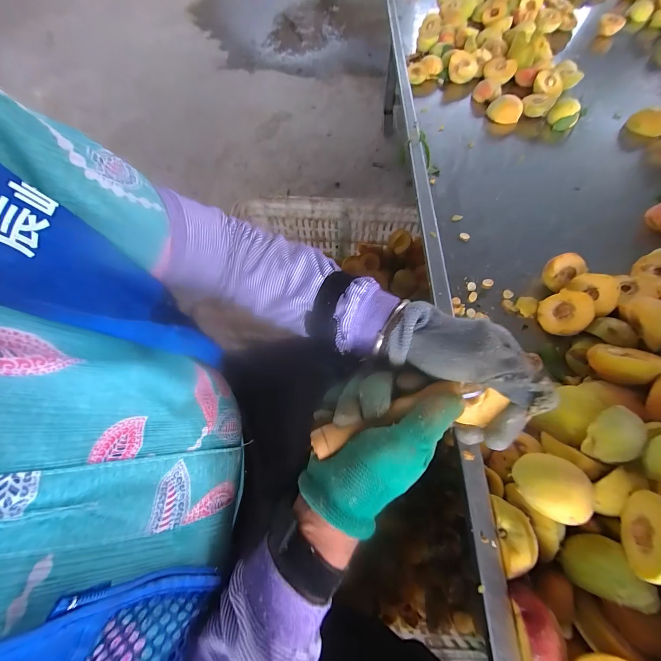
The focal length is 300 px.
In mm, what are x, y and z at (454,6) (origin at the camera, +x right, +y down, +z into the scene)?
(359, -940, 890)

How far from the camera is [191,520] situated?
0.203 metres

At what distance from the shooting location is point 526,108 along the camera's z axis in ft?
2.127

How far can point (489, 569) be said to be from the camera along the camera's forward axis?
0.258 m

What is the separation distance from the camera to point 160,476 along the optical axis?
0.194 meters

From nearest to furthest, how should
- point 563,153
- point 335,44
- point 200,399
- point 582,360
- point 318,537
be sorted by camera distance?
point 318,537 < point 200,399 < point 582,360 < point 563,153 < point 335,44

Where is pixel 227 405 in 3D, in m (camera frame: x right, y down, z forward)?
(-0.090, 0.066, 0.265)

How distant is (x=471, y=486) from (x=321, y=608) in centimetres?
17.4

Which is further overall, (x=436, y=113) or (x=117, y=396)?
(x=436, y=113)

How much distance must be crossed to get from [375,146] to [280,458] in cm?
142.0

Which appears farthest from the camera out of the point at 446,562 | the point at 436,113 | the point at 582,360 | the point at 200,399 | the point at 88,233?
the point at 436,113

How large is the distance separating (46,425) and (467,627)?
1.872 ft

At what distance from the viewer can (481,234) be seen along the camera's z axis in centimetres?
50.4

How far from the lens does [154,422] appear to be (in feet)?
0.648

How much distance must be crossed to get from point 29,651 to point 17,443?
0.263 ft

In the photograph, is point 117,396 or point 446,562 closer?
point 117,396

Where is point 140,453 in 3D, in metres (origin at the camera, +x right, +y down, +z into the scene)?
(-0.117, 0.076, 0.187)

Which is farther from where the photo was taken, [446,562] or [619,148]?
[619,148]

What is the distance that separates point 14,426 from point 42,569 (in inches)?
2.65

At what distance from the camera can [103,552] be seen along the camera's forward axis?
160 millimetres

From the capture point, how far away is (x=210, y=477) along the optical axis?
0.226 meters

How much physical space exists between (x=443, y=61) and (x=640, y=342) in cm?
80.0

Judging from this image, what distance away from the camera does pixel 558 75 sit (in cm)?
67.5
